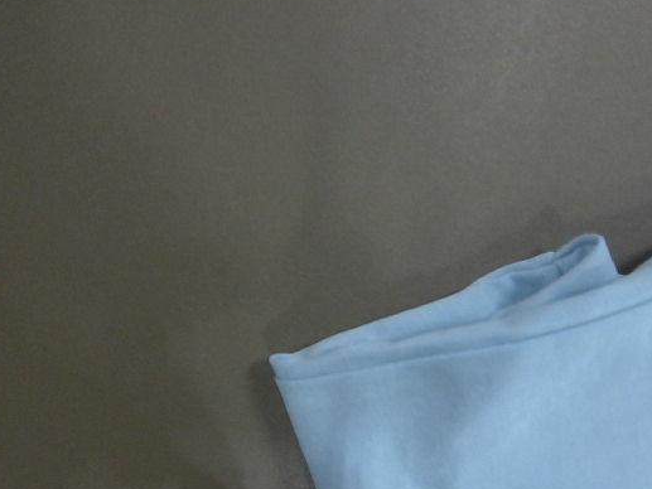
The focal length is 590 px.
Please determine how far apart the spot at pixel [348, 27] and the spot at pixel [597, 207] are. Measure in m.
Around 0.094 m.
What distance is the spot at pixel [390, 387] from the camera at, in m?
Around 0.167 m.
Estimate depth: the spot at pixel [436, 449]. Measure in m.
Around 0.169 m.
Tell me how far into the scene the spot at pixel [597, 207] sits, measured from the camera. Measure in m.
Around 0.184 m.
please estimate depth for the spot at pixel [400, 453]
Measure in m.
Around 0.167 m.
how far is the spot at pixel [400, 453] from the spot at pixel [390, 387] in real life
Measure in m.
Around 0.019 m.
